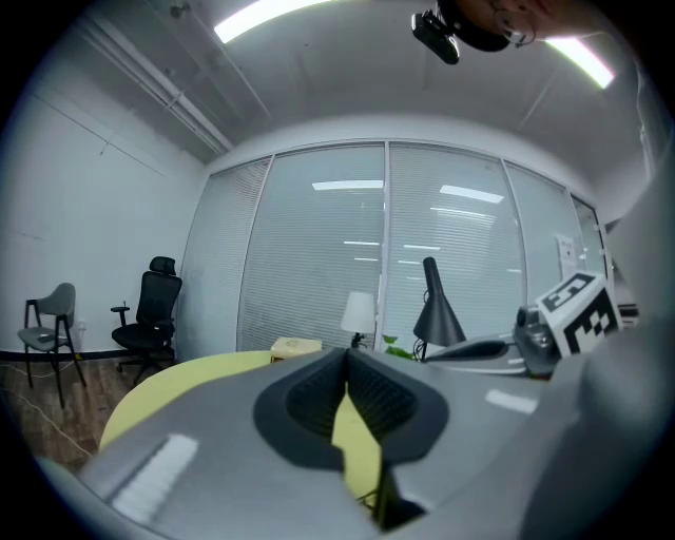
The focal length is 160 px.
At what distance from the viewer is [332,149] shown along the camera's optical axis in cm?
125.2

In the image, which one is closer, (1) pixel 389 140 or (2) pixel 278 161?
(1) pixel 389 140

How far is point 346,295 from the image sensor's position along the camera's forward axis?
1.011 meters

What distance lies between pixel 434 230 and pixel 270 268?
120.8cm

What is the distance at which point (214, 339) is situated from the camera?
1.164 m

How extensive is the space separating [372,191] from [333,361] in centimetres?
121.7

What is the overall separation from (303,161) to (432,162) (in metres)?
1.132

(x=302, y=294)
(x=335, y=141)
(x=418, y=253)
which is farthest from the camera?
(x=335, y=141)

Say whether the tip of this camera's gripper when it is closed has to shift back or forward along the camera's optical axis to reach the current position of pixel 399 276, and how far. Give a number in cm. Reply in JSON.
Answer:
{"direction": "forward", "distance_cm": 86.0}

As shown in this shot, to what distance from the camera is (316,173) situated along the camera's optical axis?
1.227 meters

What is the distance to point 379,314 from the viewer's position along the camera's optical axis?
0.951m

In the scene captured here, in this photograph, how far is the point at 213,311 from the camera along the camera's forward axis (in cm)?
120.7

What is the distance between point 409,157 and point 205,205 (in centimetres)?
224.2

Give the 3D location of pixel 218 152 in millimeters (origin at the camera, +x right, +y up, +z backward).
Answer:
(-1673, 1595, -1565)

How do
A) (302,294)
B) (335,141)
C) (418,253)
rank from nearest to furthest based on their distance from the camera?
(418,253), (302,294), (335,141)

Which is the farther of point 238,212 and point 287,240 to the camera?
point 238,212

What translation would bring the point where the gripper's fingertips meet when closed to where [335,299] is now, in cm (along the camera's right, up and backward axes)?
(-4.0, -14.7, -91.1)

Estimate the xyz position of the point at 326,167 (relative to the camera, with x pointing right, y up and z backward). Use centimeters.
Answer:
(-12.3, 86.8, -122.2)

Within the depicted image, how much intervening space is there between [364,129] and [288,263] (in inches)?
56.72

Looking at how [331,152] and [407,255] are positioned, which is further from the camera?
[331,152]

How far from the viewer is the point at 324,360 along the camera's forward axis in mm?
89

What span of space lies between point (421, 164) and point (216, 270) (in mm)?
2023

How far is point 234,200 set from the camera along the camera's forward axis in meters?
1.377

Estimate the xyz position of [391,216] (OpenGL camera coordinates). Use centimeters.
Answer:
(35.3, 35.8, -104.4)

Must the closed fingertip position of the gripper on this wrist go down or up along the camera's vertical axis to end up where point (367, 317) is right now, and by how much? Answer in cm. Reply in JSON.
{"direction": "down", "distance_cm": 16.8}

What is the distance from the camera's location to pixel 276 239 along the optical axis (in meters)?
1.184

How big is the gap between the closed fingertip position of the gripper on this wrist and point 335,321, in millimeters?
933
